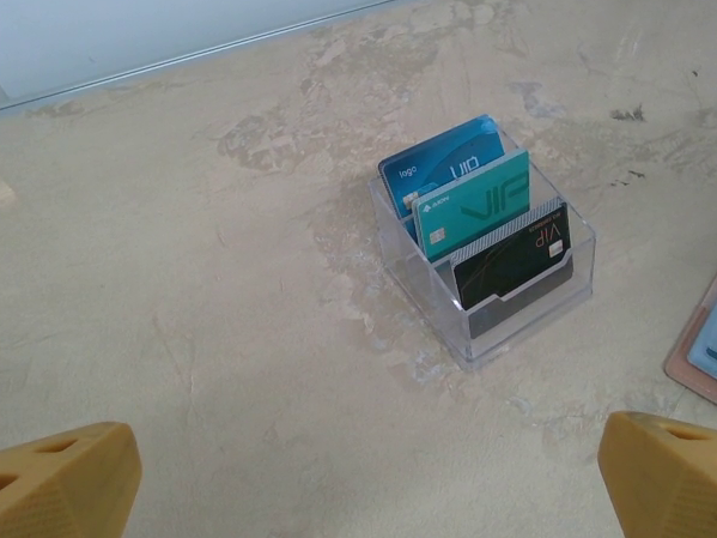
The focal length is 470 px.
Seen from the camera, the card holder at <715, 342> lies at a depth of 10.7 inches.
The camera's distance to the surface at <584, 102> is greater than its distance to the surface at <316, 331> by 4.7 inches.
The z-distance from the camera to the surface at <427, 411> is 10.7 inches.
Relative to the camera, the surface at <24, 225> is deeper than the surface at <684, 370> by 3.5 inches.
The camera sees the surface at <114, 449> at a depth of 3.4 inches.
In this image, the depth of the surface at <541, 79> is roughly 17.4 inches.
